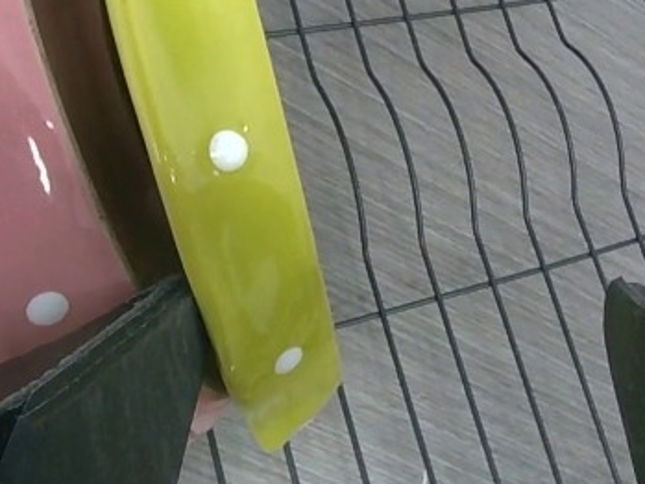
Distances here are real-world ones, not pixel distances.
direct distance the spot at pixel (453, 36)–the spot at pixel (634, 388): 10.6 in.
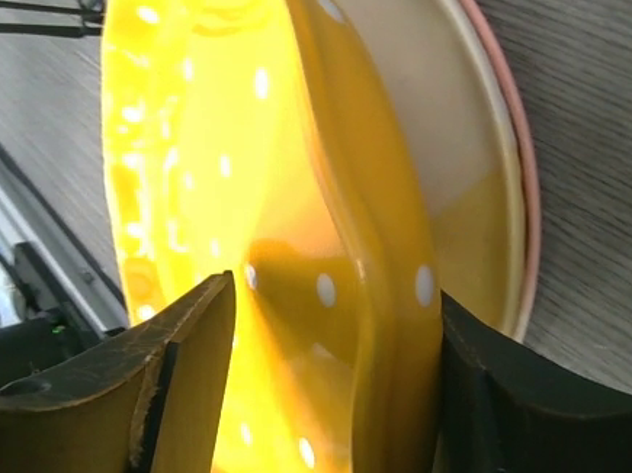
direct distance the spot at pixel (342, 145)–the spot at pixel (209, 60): 3.5 in.
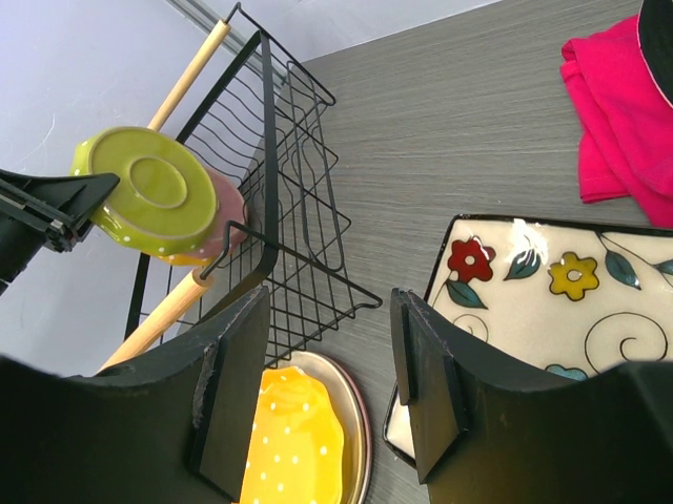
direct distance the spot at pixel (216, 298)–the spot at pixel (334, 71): 17.0 in.
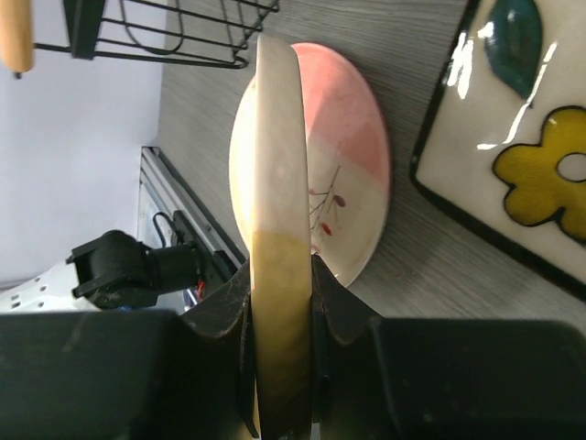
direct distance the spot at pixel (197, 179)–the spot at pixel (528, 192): 16.9 in.
